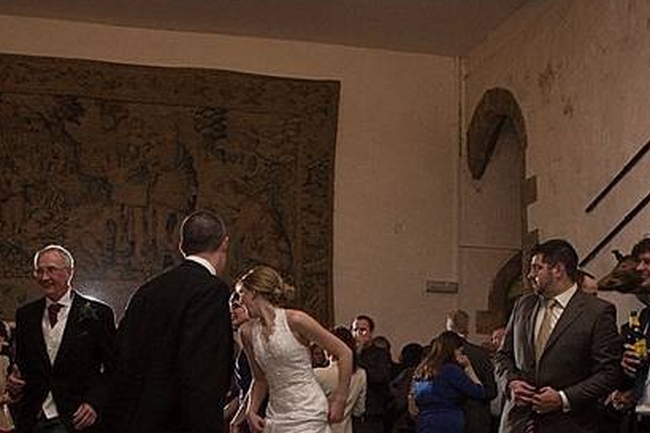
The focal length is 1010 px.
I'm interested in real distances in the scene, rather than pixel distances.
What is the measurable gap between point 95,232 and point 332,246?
97.5 inches

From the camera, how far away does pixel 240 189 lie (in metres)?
10.5

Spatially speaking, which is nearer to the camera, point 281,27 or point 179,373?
point 179,373

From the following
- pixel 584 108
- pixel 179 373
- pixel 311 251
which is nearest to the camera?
pixel 179 373

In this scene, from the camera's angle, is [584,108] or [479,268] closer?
[584,108]

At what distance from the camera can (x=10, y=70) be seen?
399 inches

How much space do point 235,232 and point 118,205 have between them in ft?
3.98

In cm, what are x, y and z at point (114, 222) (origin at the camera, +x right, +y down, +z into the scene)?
(-210, 7, 1007)

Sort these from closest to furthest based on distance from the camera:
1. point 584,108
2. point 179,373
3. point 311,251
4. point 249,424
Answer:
point 179,373, point 249,424, point 584,108, point 311,251

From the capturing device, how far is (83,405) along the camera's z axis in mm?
4251

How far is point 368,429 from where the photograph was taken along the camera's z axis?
7243 millimetres

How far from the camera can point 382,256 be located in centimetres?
1098

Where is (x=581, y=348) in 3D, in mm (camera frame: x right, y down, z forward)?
(1032, 536, 4131)

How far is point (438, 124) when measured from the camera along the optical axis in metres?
11.4

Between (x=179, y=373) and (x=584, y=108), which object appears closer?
(x=179, y=373)

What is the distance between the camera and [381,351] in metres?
7.57

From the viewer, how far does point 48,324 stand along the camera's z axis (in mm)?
4481

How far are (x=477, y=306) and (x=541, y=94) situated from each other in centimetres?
248

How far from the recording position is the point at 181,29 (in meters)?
10.8

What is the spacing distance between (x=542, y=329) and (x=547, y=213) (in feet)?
17.1

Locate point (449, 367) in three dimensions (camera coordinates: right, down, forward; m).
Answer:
(0.83, 1.01, 6.76)

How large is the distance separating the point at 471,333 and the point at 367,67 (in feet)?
10.2

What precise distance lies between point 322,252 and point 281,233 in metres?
0.49
